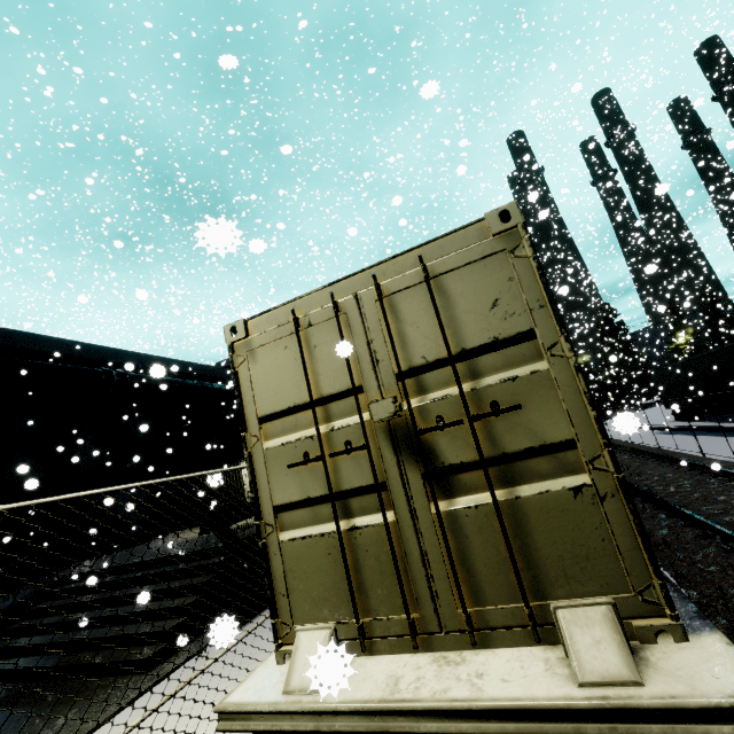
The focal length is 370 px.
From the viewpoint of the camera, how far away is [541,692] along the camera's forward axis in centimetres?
177

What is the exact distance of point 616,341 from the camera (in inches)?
2660

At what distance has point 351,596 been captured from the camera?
8.23ft

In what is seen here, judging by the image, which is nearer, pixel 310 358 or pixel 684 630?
pixel 684 630

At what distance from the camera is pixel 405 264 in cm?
275

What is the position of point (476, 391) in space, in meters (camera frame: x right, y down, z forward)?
(0.73, 0.16, 2.45)

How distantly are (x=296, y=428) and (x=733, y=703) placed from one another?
105 inches

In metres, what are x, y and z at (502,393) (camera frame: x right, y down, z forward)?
(0.88, 0.17, 2.38)

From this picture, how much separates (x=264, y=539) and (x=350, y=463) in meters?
0.96

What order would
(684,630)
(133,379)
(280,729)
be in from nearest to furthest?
(684,630)
(280,729)
(133,379)

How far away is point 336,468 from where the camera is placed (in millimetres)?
2740

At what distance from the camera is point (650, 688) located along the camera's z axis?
1.63 meters

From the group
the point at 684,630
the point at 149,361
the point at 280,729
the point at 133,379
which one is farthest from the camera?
the point at 149,361

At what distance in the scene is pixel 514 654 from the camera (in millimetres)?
2102

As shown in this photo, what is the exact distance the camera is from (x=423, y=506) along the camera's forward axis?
246 centimetres

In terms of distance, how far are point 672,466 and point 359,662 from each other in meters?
14.2

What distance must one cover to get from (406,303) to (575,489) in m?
1.61

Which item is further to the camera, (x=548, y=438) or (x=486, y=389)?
(x=486, y=389)

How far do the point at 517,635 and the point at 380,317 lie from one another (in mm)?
2201

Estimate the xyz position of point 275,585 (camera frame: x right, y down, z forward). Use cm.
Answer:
(-69, 166, 279)

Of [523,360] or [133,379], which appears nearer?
[523,360]

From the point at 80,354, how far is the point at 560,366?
19815mm

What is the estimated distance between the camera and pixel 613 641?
1802 millimetres
